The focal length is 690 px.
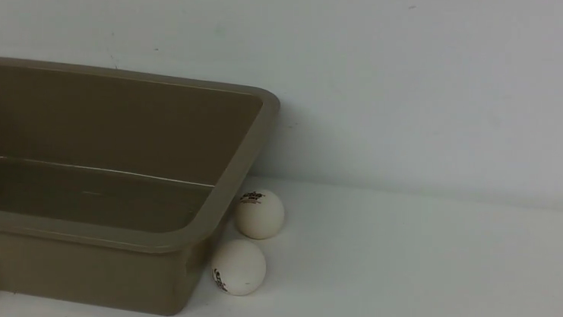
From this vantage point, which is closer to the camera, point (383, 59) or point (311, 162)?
point (383, 59)

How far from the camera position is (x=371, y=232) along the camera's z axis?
22.72 inches

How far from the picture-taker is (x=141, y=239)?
1.393ft

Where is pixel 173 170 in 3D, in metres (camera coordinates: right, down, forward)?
(-0.100, 0.012, 0.645)

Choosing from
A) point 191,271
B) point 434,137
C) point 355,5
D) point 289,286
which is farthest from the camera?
point 434,137

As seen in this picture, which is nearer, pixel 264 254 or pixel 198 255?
pixel 198 255

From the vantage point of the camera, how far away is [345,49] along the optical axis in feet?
1.92

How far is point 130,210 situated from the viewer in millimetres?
602

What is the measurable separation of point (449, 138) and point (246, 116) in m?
0.18

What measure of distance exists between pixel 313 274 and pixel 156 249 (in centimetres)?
15.5

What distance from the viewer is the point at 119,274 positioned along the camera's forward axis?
46.1 centimetres

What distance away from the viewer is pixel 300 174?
26.02 inches

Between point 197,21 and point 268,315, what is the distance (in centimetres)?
26.2

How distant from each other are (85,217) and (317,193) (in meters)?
0.20

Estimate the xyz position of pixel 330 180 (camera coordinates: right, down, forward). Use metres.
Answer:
(0.047, 0.021, 0.657)

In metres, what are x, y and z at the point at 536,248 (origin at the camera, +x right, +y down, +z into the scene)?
(0.208, 0.073, 0.555)

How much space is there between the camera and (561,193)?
2.007 ft

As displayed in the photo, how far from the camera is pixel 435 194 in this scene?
0.64 m

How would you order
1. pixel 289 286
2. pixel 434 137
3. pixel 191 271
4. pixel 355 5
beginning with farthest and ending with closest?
pixel 434 137
pixel 355 5
pixel 289 286
pixel 191 271

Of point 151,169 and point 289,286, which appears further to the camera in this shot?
point 151,169

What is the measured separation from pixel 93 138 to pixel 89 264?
0.690 ft

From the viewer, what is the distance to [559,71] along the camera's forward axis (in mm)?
556

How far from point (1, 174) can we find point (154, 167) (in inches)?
5.61
